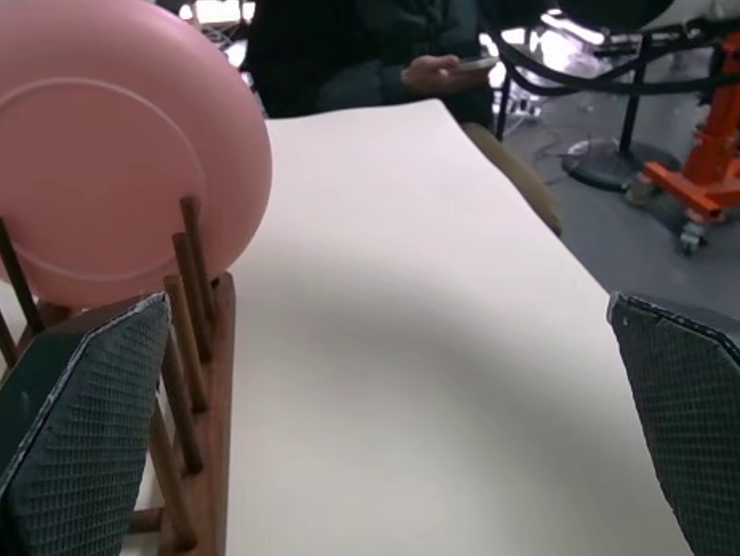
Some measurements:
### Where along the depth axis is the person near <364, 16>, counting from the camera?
95.3 cm.

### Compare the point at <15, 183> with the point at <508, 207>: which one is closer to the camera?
The point at <15, 183>.

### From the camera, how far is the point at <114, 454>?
7.8 cm.

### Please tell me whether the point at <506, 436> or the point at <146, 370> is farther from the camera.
The point at <506, 436>.

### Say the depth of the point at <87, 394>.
7.1 cm.

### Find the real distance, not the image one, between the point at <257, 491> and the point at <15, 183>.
20.5 cm.

